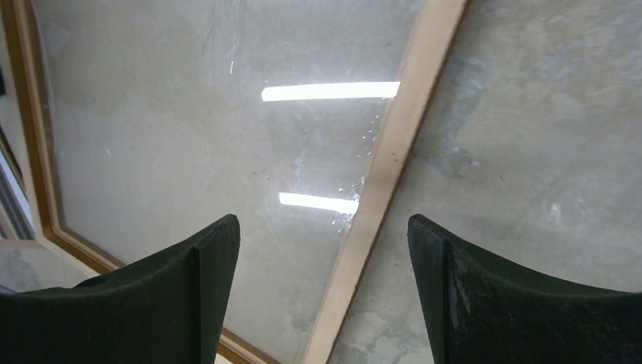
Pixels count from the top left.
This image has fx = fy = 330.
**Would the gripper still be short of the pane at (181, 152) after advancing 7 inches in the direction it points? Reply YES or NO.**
NO.

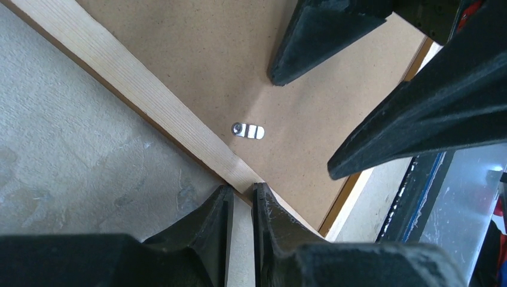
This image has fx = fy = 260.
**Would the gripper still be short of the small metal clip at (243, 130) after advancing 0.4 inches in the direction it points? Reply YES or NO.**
YES.

